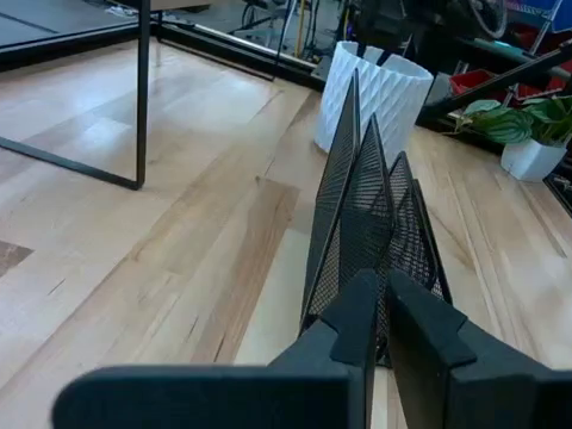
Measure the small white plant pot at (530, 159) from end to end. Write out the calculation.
Physical size ≈ 8.9 cm
Edges: (503, 154), (554, 166)
Size in pixels = √((554 - 503)² + (166 - 154)²) = 52 px
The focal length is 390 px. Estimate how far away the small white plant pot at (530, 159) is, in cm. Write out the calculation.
Depth = focal length × physical size / size in pixels = 390 × 8.9 / 52 = 66.8 cm
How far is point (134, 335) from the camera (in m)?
0.208
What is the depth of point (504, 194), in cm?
59.7
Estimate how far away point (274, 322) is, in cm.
24.2
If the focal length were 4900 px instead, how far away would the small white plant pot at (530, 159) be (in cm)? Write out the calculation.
Depth = focal length × physical size / size in pixels = 4900 × 8.9 / 52 = 838.7 cm
